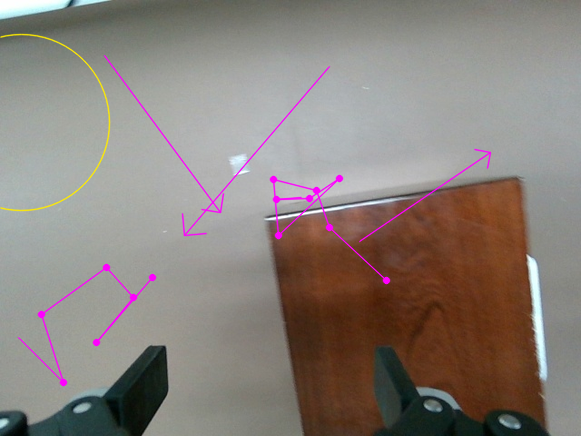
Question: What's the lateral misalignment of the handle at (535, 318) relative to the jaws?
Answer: right by 25.7 centimeters

